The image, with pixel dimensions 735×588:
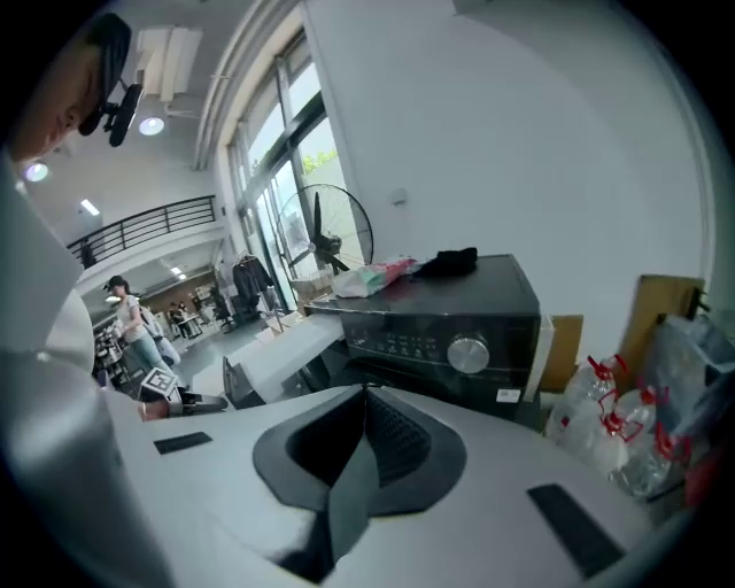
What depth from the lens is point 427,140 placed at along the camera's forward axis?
2.386 feet

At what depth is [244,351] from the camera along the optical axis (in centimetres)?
232.8

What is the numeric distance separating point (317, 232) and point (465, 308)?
101.8cm

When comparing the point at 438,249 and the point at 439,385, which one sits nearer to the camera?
the point at 439,385

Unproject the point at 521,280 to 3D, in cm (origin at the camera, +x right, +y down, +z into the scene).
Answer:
(31.0, -3.4, 28.0)

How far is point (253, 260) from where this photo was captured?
2986 mm

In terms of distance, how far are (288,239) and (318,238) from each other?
1.782 m

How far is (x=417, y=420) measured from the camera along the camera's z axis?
0.213 feet

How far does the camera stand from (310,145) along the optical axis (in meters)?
1.639

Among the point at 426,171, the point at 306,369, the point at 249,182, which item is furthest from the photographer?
the point at 249,182

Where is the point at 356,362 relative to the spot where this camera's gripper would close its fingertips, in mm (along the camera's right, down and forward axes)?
(-21, 112, 320)

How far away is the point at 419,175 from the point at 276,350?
1.078m

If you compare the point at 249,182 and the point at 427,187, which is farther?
the point at 249,182

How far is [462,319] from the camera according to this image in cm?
23.7

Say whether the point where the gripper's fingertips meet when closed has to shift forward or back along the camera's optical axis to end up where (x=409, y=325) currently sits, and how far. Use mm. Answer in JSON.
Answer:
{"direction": "forward", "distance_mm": 189}

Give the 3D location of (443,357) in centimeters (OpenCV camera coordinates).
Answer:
(12.8, 10.0, 26.9)

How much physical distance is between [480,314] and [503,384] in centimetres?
12.7

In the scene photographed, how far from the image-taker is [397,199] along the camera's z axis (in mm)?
977

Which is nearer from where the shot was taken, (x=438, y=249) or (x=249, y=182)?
(x=438, y=249)

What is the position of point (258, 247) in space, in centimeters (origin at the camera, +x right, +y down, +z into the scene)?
(-227.9, -106.0, 323.4)

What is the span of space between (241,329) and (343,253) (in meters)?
3.740

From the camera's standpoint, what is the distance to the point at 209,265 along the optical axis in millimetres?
3514

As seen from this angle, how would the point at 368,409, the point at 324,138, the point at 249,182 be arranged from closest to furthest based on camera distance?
1. the point at 368,409
2. the point at 324,138
3. the point at 249,182

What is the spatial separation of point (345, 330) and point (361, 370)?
10.5 centimetres

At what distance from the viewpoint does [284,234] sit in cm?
250.7

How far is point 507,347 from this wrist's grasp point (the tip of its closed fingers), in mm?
228

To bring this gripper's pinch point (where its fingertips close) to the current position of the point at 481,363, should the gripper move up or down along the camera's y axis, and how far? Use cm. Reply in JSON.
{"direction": "down", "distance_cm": 4.6}
